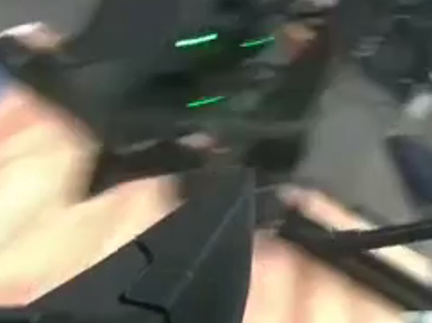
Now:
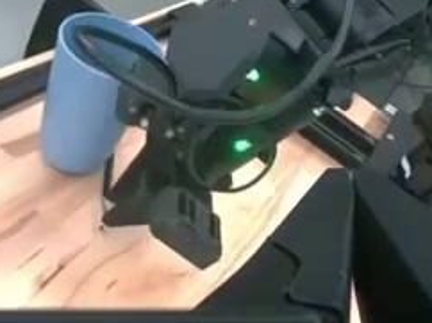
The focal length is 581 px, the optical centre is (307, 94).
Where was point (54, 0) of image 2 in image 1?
out of view
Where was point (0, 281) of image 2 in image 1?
out of view
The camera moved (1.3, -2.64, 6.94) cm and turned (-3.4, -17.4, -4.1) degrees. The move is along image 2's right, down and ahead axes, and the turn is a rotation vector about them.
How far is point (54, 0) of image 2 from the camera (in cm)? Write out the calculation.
In image 1: out of view, so can't triangulate
Depth ≈ 62.8 cm
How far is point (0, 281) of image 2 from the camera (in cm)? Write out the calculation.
In image 1: out of view, so can't triangulate
Depth ≈ 39.6 cm
